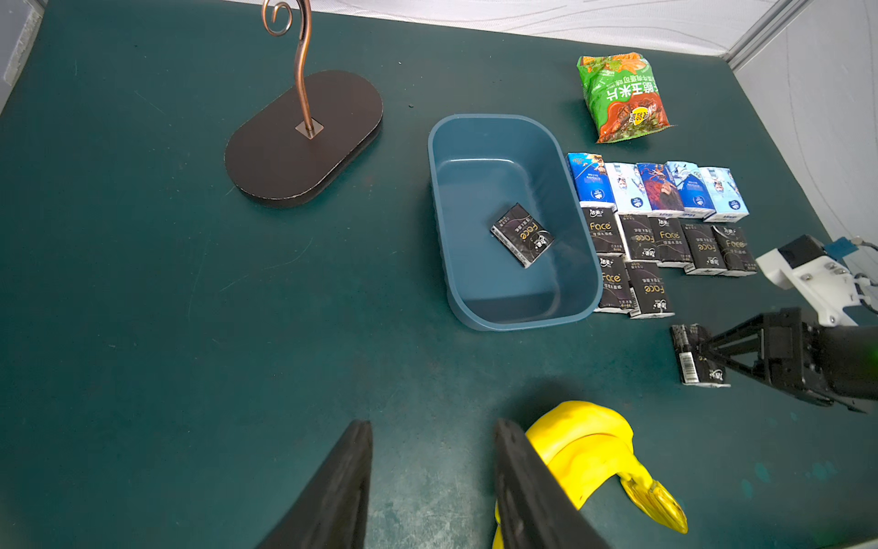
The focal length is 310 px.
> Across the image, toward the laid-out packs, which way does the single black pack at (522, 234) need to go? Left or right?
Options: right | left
right
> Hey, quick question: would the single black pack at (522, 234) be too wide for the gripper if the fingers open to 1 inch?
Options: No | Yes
Yes
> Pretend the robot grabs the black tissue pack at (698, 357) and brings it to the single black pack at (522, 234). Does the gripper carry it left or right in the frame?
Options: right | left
left
